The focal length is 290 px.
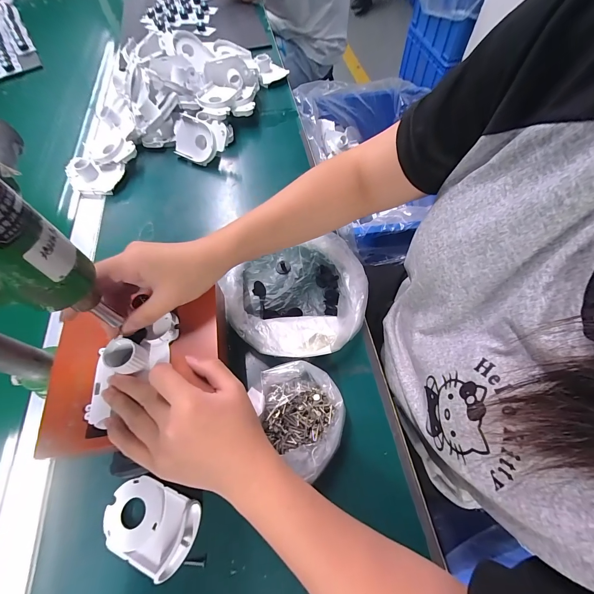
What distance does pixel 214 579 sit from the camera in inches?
9.74

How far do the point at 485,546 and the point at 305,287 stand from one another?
15.71 inches

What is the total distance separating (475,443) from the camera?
0.672 feet

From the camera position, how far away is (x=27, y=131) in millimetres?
739

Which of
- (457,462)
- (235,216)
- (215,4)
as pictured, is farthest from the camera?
(215,4)

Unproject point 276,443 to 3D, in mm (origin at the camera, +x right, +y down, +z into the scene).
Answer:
(-20, 138, 274)

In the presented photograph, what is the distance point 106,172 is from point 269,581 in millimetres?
582

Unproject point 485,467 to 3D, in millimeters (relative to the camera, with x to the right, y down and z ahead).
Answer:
(130, 117, 200)

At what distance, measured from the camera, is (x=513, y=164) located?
207 millimetres

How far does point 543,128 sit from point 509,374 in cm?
16.3

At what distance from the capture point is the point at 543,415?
170mm

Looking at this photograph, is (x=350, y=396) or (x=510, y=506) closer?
(x=510, y=506)

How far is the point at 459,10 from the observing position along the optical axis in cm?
113.4

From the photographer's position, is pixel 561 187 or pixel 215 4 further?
pixel 215 4

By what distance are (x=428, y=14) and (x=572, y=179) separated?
1.699 meters

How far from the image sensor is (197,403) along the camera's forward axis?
0.699ft

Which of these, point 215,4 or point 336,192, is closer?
point 336,192

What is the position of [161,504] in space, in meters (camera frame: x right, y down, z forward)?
(-0.124, 0.190, 0.267)

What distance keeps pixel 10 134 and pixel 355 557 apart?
365 mm

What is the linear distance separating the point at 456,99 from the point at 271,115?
1.389 ft

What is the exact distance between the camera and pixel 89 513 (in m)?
0.269

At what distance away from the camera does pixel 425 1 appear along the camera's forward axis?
1278 mm

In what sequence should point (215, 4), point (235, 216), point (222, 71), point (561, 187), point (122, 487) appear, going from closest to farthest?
point (561, 187) < point (122, 487) < point (235, 216) < point (222, 71) < point (215, 4)
